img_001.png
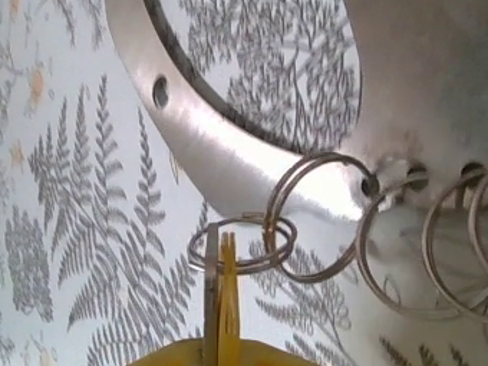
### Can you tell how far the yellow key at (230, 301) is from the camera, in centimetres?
~8.1cm

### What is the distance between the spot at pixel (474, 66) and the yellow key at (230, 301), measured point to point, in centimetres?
~5.0cm

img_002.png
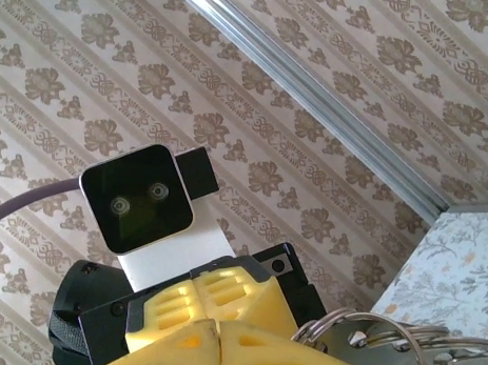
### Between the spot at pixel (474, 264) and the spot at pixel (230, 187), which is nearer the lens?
the spot at pixel (474, 264)

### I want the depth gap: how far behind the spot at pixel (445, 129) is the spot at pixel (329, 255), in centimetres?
~14.1cm

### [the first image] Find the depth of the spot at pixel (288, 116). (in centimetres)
~11.8cm

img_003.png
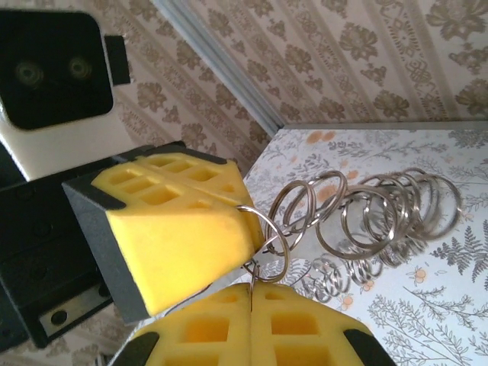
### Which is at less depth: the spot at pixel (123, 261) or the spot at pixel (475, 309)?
the spot at pixel (123, 261)

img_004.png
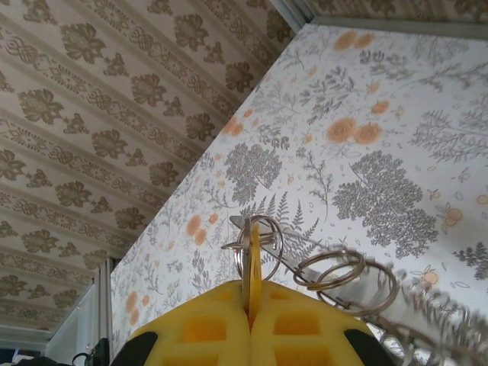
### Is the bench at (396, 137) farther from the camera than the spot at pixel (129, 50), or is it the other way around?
the spot at pixel (129, 50)

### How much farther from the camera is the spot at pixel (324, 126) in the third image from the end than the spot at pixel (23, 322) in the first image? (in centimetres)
54.7cm

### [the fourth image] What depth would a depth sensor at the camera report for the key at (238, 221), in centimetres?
~45.1cm

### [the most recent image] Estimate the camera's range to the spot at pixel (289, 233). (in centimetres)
~38.2cm

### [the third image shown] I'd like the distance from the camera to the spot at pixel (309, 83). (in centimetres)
~63.6cm

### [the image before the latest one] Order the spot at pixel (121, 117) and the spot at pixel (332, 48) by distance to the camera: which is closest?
the spot at pixel (332, 48)

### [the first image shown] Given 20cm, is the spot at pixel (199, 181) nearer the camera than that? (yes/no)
yes

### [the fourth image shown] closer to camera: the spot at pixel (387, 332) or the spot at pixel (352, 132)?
the spot at pixel (387, 332)

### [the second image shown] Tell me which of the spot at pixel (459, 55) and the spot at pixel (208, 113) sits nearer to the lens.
the spot at pixel (459, 55)

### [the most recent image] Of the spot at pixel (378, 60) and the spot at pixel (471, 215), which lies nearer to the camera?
the spot at pixel (471, 215)

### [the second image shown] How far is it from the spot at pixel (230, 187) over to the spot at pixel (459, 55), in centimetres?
~41.2cm

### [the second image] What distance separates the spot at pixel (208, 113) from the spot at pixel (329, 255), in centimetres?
~35.3cm

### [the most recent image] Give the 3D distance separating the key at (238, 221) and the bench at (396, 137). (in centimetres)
~24.2cm

